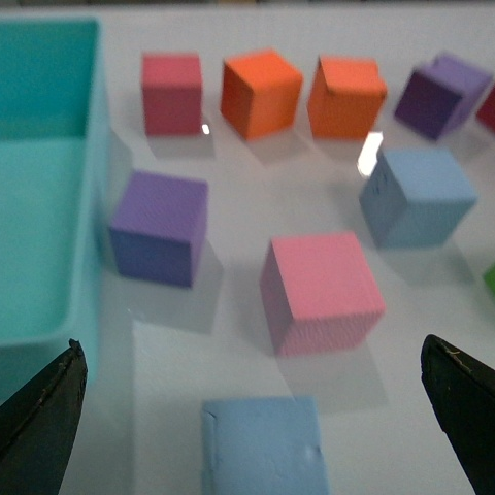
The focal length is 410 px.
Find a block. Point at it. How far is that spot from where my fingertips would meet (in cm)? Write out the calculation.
Where the fingertips would meet: pixel (241, 340), depth ≈ 10.2 cm
Block: pixel (323, 303), depth ≈ 24.5 cm
Forward = object depth − fingertip depth = 24.5 − 10.2 = 14.3 cm
Right of the fingertips ≈ 6.2 cm
Down from the fingertips ≈ 0.8 cm
Straight-line distance = √(forward² + right² + down²) = √(14.3² + 6.2² + 0.8²) = 15.6 cm
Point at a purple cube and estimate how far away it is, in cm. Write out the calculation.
Pixel: (444, 88)
Opposite edges: (422, 134), (460, 60)
Span in pixels = √((460 − 422)² + (134 − 60)²) = 83 px
Real span ≈ 8.5 cm
Distance = focal length × real span ÷ span in pixels = 410 × 8.5 ÷ 83 = 42.0 cm
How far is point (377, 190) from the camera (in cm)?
35.0
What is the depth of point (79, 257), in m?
0.209
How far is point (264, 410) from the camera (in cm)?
20.6
